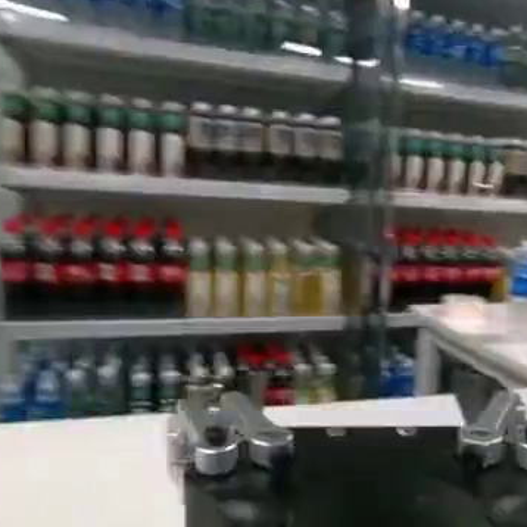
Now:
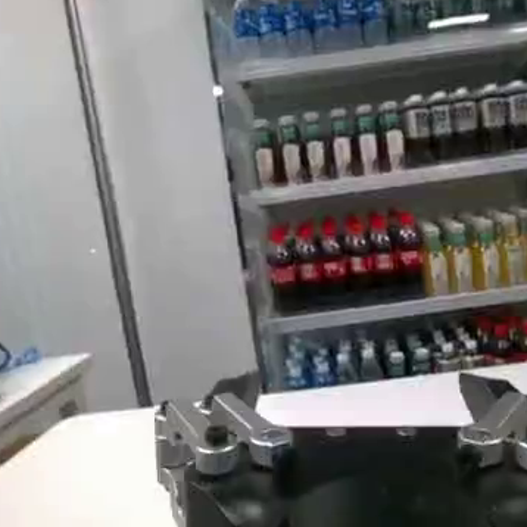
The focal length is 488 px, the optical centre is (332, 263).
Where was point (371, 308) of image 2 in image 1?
[119, 322]
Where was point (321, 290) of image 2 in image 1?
[61, 295]
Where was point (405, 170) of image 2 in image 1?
[180, 178]
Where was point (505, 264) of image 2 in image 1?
[270, 293]
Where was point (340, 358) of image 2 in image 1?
[74, 375]
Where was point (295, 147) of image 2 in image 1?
[51, 127]
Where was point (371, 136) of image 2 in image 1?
[146, 134]
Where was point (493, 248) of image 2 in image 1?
[261, 275]
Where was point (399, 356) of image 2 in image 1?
[144, 378]
